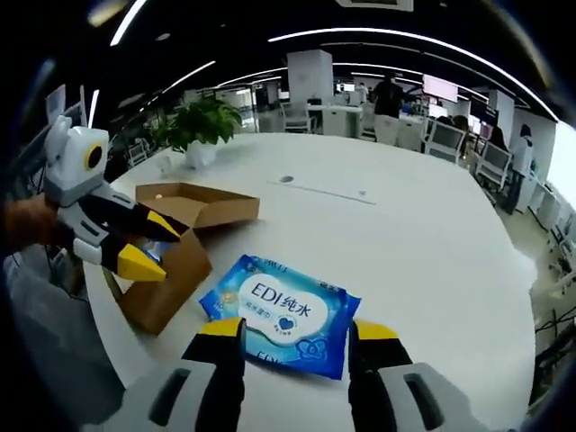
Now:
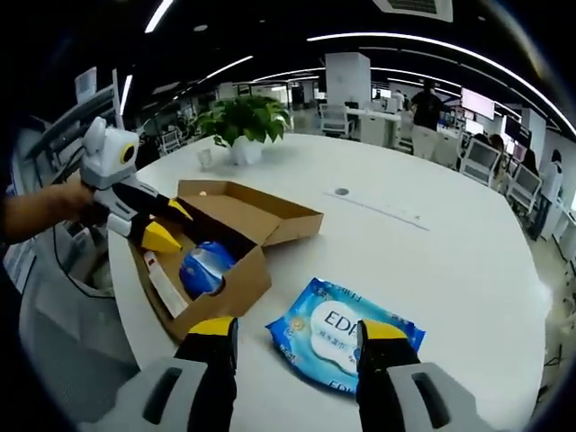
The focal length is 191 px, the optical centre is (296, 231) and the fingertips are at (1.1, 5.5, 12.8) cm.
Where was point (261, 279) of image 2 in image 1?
[198, 261]
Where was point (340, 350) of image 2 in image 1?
[266, 320]
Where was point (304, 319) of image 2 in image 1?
[234, 293]
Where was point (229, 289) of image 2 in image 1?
[168, 269]
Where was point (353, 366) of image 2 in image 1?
[279, 337]
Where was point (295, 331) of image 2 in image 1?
[226, 304]
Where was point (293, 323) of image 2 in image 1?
[224, 296]
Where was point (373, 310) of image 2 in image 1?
[299, 279]
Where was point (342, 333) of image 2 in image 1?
[268, 303]
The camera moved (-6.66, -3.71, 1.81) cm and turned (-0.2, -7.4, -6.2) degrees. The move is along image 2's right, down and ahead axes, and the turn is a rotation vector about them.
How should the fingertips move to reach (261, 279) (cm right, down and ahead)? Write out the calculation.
Same point in image 1: (198, 261)
Lens distortion: too large to triangulate
Depth by eye ≈ 25.7 cm
Right of the camera ≈ -4.8 cm
Down from the camera ≈ 6.7 cm
From the fingertips = (right, down, depth) − fingertips = (-4.8, 6.7, 25.7) − (1.1, 5.5, 12.8) = (-5.9, 1.2, 12.9) cm
Between the fingers? no
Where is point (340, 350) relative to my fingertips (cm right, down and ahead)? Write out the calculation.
Same point in image 1: (266, 320)
Lens distortion: too large to triangulate
Depth by eye ≈ 17.5 cm
Right of the camera ≈ 4.8 cm
Down from the camera ≈ 13.0 cm
From the fingertips = (right, down, depth) − fingertips = (4.8, 13.0, 17.5) − (1.1, 5.5, 12.8) = (3.7, 7.5, 4.7) cm
Between the fingers? no
